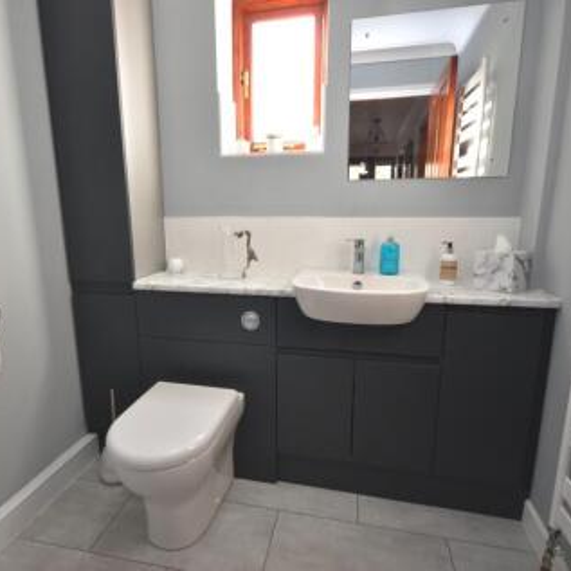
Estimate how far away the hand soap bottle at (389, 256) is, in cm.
151.8
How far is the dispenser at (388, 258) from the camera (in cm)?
151.8
